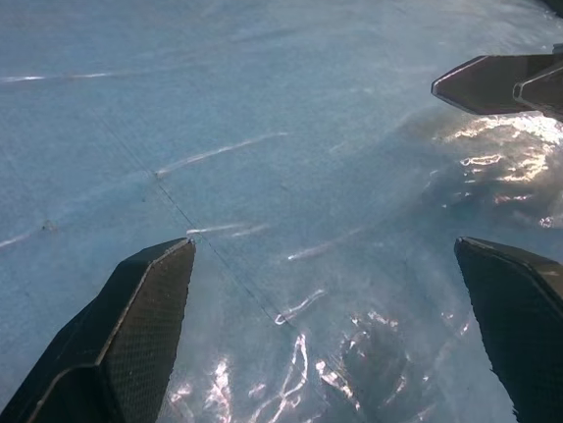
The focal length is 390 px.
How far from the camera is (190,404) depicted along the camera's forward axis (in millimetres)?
98

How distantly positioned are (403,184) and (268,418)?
12.0 centimetres

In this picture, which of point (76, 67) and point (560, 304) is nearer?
point (560, 304)

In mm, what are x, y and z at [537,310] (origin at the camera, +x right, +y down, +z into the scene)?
(47, 18, 69)

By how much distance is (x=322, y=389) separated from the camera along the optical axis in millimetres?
108

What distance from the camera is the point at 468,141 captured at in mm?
222

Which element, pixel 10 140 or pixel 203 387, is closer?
pixel 203 387

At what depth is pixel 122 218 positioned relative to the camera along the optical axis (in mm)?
123

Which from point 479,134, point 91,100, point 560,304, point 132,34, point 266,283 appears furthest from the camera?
point 479,134

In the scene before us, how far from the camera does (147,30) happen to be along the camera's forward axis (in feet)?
0.638

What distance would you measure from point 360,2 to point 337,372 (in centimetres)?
30.2

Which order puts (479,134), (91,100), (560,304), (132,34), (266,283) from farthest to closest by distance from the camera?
1. (479,134)
2. (132,34)
3. (91,100)
4. (266,283)
5. (560,304)

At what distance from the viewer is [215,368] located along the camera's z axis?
0.104m

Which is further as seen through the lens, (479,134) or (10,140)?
(479,134)

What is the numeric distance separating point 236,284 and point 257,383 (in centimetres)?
3.0

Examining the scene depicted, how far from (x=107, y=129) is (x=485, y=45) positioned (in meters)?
0.341

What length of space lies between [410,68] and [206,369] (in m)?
0.238

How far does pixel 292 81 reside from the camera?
0.672 ft

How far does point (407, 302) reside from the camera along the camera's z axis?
0.135m

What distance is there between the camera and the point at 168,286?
0.084 metres

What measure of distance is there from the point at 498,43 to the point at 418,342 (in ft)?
1.150

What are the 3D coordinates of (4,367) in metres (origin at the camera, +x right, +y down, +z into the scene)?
(-0.065, 0.037, 0.089)

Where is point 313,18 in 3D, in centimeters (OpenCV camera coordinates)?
(2.2, -13.3, 26.5)
